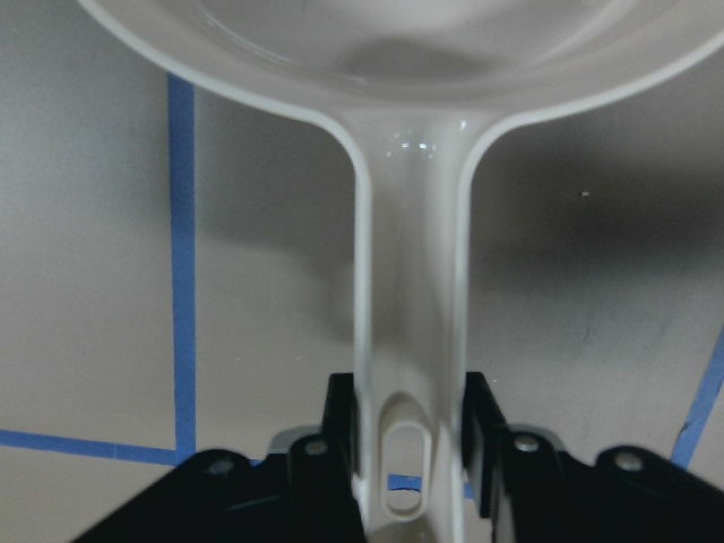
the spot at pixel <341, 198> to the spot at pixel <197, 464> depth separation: 109 mm
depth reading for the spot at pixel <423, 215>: 159 mm
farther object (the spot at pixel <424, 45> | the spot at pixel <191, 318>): the spot at pixel <191, 318>
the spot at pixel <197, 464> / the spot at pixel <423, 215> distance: 93 mm
